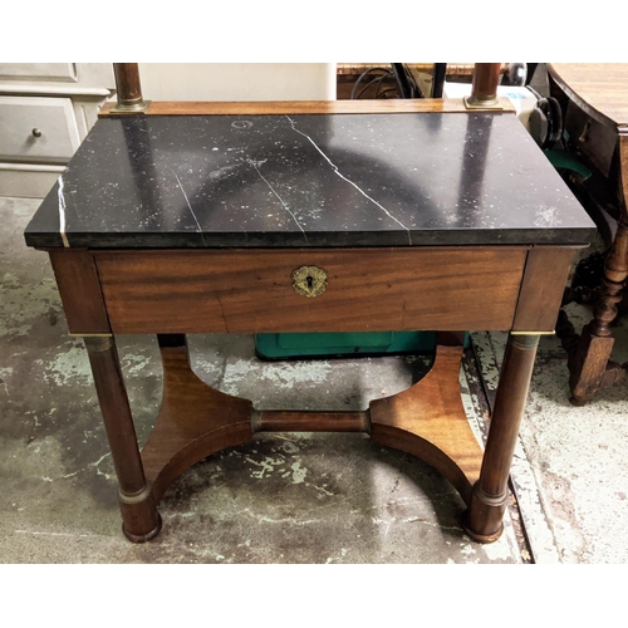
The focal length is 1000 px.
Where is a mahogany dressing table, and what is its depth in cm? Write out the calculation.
Position in the image: (312, 266)
Endpoints: (25, 236), (568, 266)
Apparent span = √((568 − 25)² + (266 − 236)²) = 544 px
Actual span ≈ 80.6 cm
Depth = focal length × actual span ÷ apparent span = 1000 × 80.6 ÷ 544 = 148.2 cm
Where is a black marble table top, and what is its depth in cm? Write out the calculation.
Position in the image: (312, 182)
Endpoints: (45, 197), (563, 182)
Apparent span = √((563 − 45)² + (197 − 182)²) = 518 px
Actual span ≈ 77.4 cm
Depth = focal length × actual span ÷ apparent span = 1000 × 77.4 ÷ 518 = 149.4 cm
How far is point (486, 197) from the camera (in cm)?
145.1
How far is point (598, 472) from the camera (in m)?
1.911
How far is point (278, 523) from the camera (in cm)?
181.9
